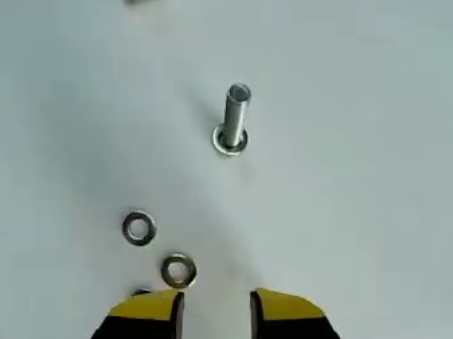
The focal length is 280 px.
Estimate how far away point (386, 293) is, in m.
0.142
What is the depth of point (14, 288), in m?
0.145
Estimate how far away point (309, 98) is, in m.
0.172
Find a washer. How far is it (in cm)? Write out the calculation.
Pixel: (178, 258)
Endpoints: (160, 271), (195, 271)
Size in the image = 195 − 160 = 35 px
Physical size ≈ 1.9 cm
Depth = focal length × physical size ÷ size in the image = 280 × 1.9 ÷ 35 = 15.2 cm
